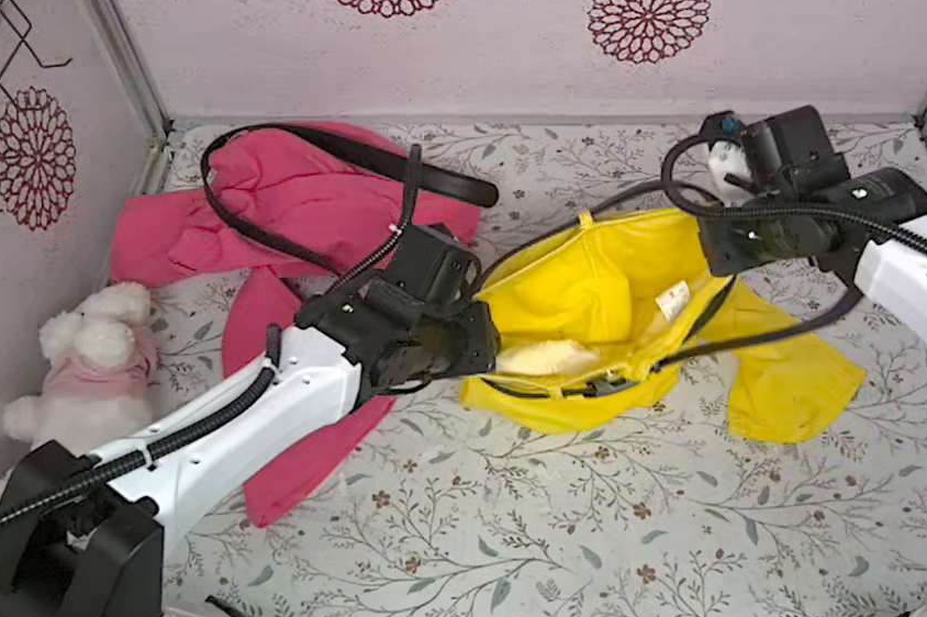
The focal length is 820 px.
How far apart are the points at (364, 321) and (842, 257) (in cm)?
35.2
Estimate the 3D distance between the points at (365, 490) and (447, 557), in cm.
11.5
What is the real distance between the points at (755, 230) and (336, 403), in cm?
37.9
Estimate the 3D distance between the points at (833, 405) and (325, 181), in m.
0.687
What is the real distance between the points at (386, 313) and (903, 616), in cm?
48.7
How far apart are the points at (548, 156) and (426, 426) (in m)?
0.448
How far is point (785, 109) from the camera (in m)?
0.636
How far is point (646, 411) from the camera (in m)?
0.936
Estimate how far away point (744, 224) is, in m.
0.724
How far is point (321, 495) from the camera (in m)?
0.884
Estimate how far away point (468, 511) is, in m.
0.870
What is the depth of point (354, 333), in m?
0.598
